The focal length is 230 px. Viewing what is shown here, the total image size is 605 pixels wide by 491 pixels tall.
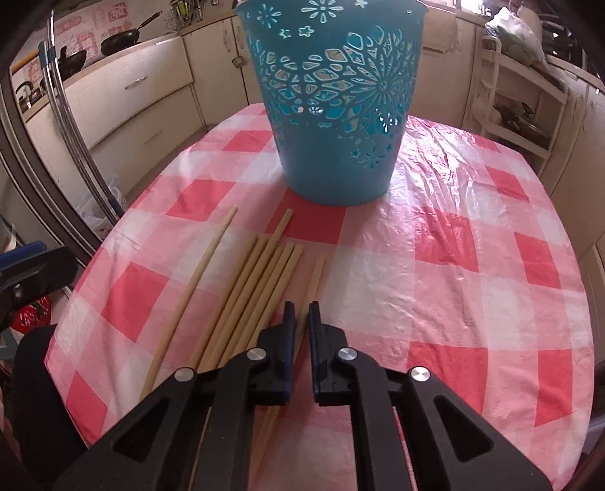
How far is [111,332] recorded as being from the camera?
12.4 centimetres

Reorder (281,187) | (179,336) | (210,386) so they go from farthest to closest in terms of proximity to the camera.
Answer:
(281,187) > (179,336) > (210,386)

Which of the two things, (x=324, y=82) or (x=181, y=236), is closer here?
(x=324, y=82)

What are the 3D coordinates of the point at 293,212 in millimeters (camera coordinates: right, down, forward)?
(-7, -32, 181)

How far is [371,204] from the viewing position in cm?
18.1

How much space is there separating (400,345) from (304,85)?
0.152 metres

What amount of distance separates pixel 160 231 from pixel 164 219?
0.052 ft

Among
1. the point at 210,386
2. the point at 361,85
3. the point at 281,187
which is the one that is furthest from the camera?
the point at 281,187

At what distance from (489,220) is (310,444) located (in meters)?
0.221

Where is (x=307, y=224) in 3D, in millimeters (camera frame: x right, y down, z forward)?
(4, -21, 174)

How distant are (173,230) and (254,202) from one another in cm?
7.7

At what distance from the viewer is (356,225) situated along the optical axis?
16.8 centimetres

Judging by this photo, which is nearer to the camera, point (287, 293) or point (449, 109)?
point (287, 293)

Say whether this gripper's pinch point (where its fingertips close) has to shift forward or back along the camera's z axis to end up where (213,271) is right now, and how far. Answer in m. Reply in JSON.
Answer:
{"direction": "forward", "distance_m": 0.025}

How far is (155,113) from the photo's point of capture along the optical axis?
88.5cm

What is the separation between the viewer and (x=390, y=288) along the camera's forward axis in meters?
0.136

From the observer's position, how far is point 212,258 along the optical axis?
16.1 cm

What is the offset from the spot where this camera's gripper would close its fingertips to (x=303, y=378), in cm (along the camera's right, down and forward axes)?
(-0.1, 2.9, -2.1)

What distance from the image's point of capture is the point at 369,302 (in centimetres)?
13.2

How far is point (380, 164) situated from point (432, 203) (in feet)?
0.209

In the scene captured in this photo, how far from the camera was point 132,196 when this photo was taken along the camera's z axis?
95.2 centimetres

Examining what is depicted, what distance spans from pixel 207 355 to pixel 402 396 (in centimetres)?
10.4

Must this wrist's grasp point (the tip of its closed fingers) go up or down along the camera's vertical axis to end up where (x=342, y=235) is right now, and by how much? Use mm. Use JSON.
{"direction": "up", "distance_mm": 49}

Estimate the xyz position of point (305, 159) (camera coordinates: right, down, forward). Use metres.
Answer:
(0.002, -0.065, 0.153)

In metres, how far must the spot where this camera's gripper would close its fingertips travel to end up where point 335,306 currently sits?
0.019

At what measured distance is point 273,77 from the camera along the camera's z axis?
0.107 metres

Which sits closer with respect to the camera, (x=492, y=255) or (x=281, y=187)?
(x=492, y=255)
